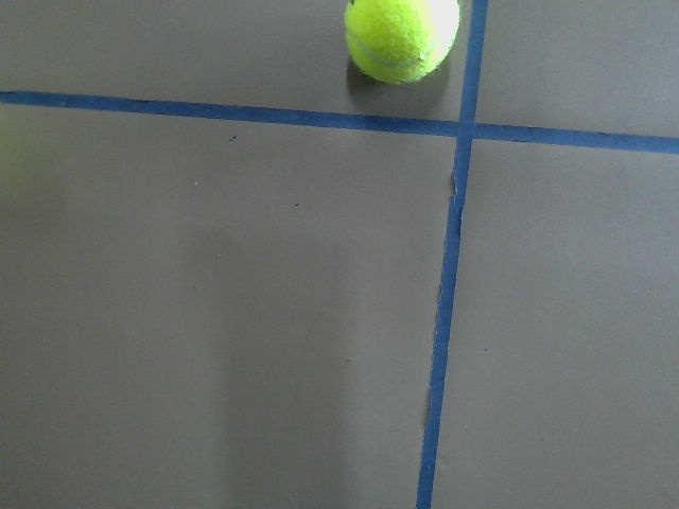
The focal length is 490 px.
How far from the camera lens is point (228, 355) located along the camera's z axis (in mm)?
354

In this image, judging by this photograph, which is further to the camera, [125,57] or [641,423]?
[125,57]

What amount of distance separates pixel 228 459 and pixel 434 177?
0.822 feet

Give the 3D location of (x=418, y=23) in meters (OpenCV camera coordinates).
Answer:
(0.042, -0.124, 0.266)

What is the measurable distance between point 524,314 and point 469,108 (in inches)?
5.62

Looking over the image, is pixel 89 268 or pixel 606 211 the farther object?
pixel 89 268

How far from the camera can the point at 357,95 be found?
334mm

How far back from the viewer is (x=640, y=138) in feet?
1.038

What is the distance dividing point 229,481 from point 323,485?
0.069 meters

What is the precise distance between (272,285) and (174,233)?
0.080 m

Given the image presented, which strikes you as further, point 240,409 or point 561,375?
point 240,409

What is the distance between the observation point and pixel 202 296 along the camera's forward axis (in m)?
0.353

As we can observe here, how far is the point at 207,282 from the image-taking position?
13.86 inches

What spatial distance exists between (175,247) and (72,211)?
0.083 m

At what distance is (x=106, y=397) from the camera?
36.5 centimetres

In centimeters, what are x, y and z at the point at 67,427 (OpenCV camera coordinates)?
(-20.7, 13.3, 37.0)

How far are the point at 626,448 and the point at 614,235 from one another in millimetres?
143

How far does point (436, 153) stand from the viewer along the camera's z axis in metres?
0.330

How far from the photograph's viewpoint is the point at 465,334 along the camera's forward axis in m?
0.335

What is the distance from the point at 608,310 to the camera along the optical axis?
32.4 centimetres

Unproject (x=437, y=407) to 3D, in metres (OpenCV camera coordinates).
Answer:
(0.067, 0.107, 0.340)
